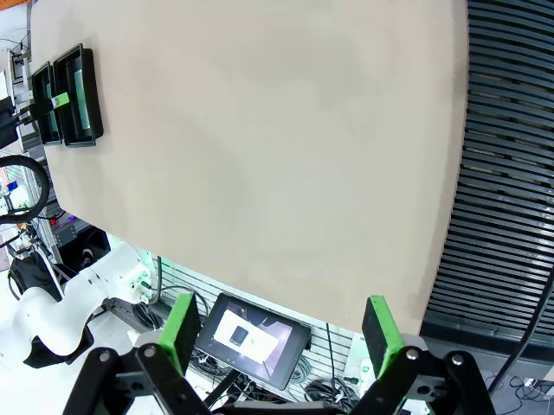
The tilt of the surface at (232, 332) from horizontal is 57°.
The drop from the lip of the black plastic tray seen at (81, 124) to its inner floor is 3 centimeters.
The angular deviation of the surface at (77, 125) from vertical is 69°.
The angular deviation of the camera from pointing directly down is 38°.
